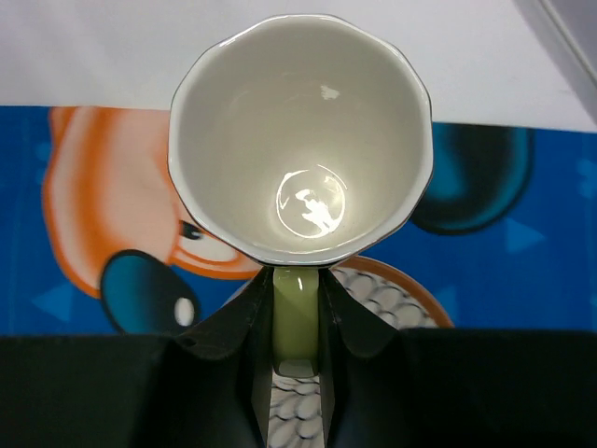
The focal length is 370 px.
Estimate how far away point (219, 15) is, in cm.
31.8
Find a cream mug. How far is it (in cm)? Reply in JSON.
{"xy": [301, 147], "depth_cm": 14.4}
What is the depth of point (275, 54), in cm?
12.5
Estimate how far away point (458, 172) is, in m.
0.319
